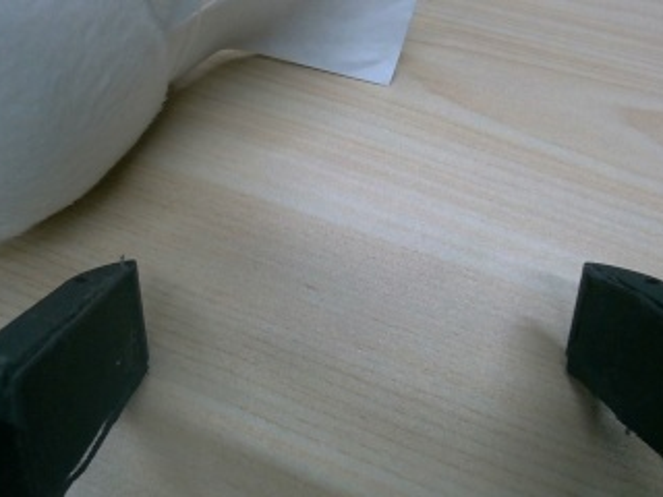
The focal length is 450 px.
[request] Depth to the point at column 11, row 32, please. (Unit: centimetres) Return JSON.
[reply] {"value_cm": 6.7}
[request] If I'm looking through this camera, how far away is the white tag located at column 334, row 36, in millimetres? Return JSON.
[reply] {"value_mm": 136}
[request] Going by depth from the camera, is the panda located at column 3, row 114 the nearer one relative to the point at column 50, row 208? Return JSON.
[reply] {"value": true}
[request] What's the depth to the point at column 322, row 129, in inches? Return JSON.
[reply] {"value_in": 5.0}
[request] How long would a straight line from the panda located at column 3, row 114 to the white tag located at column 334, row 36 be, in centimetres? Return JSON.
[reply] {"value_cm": 9.5}
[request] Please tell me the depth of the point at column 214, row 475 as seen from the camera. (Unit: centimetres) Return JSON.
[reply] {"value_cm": 8.7}
